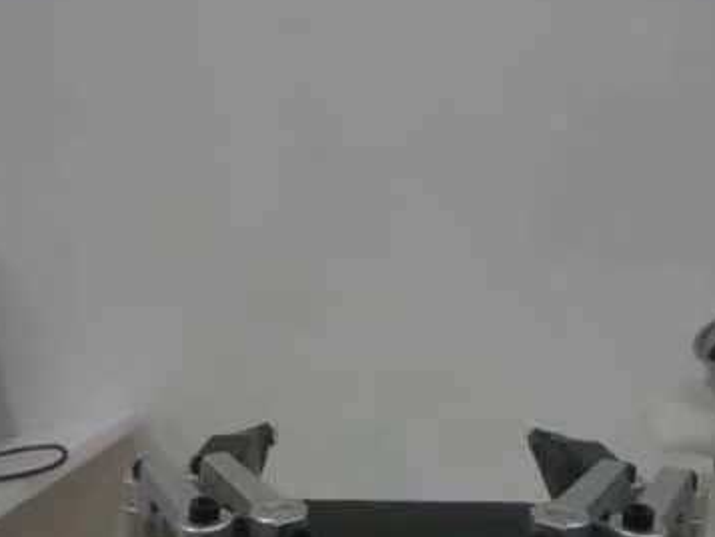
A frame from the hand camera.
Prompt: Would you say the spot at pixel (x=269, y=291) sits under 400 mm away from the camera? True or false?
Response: False

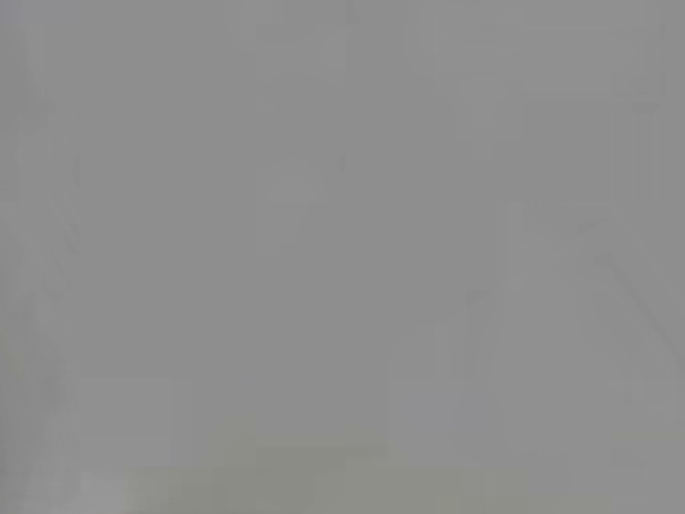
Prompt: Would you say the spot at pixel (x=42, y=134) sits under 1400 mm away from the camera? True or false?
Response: True

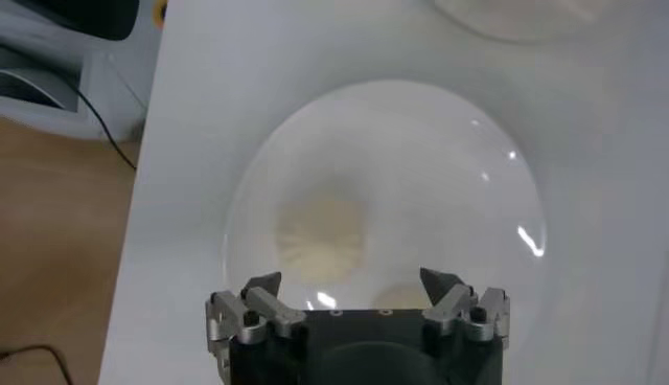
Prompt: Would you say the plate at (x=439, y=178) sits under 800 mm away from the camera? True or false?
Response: True

